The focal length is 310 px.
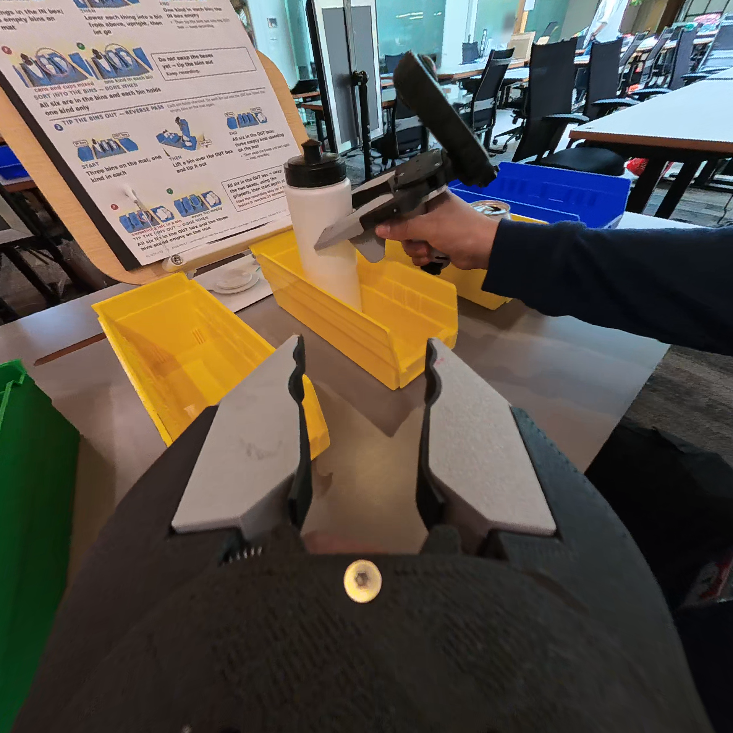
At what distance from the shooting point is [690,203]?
253.5 centimetres

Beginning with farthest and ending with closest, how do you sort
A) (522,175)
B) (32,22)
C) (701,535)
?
1. (522,175)
2. (701,535)
3. (32,22)

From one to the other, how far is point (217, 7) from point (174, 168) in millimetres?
229

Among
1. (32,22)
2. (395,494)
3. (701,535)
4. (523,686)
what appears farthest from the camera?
(701,535)

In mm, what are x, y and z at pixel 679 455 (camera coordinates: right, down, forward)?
(456, 131, 449)

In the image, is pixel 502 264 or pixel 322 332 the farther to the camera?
pixel 322 332

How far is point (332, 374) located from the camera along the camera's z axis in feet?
1.29

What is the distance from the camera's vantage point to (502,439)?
0.08 metres

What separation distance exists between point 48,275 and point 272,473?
3.31 metres

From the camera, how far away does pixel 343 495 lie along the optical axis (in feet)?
0.93

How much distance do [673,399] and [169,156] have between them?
1.73 metres

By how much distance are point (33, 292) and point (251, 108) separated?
2807 mm

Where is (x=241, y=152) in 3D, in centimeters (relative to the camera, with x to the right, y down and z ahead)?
(-17.3, -29.4, 42.4)

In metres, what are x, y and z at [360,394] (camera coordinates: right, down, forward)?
(-0.008, 0.034, 0.368)

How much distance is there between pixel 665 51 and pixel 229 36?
7.61m

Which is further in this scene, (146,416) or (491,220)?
(146,416)

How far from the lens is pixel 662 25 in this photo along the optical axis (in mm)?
4863

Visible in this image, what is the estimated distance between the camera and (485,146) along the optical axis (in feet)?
13.48

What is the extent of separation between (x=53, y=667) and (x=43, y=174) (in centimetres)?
47.0

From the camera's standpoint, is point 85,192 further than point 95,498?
Yes

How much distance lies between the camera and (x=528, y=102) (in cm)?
185.0

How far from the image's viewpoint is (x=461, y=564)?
52 millimetres

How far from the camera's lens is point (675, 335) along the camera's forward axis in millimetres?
289
